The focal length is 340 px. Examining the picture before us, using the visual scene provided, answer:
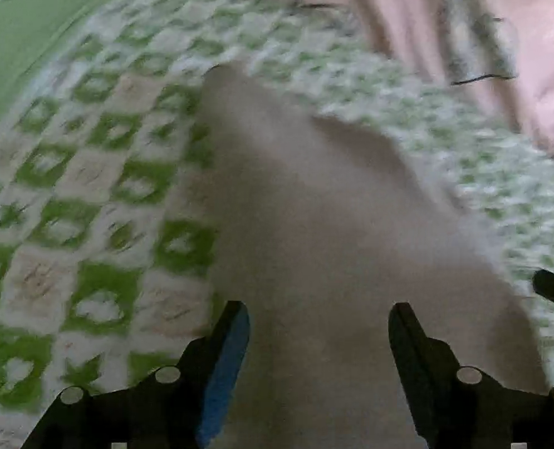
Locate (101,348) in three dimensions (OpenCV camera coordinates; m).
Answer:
(-0.098, 0.067, 0.162)

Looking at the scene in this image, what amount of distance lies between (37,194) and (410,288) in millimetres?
257

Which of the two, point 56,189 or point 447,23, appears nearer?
point 56,189

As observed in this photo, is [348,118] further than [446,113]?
No

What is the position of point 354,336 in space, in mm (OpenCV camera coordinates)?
(39, 58, 168)

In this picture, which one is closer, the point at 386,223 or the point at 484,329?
the point at 484,329

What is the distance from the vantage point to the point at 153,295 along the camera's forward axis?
0.194 meters

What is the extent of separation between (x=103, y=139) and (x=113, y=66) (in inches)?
4.01

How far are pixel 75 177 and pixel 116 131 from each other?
0.058 meters

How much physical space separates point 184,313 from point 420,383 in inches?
5.92

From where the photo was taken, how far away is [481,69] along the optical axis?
501mm

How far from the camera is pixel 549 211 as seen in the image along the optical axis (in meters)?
0.440

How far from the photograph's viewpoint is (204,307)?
20.2 cm

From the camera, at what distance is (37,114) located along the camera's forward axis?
0.771 ft

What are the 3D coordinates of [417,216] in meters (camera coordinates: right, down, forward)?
(0.104, -0.005, 0.239)

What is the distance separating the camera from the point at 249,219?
203 millimetres

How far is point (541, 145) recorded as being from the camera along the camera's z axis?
594 millimetres

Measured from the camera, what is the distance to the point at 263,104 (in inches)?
10.42

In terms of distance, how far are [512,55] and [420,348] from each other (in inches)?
25.17

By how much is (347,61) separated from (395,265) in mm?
351

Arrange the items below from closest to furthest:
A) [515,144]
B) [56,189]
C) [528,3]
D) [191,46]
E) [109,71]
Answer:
[56,189] < [109,71] < [191,46] < [528,3] < [515,144]

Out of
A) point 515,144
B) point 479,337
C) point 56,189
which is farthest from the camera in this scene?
point 515,144

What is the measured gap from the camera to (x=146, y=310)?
187 mm
